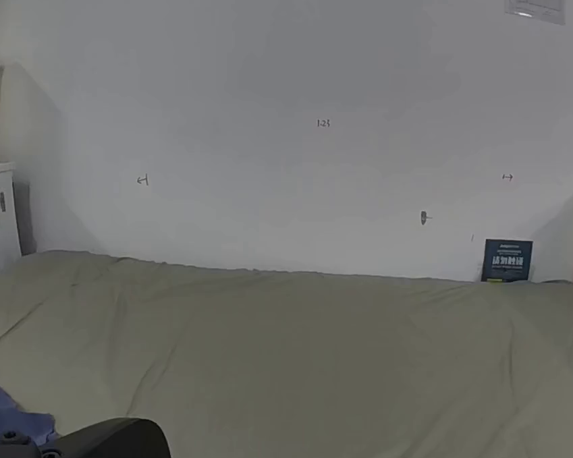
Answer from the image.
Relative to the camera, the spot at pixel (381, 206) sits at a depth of 1198 mm.
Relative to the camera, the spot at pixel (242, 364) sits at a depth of 691 mm.
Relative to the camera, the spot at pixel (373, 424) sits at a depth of 515 mm.
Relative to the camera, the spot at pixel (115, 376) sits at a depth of 639 mm.
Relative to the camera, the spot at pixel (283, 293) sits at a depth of 1029 mm.
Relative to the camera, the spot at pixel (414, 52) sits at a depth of 1075 mm.
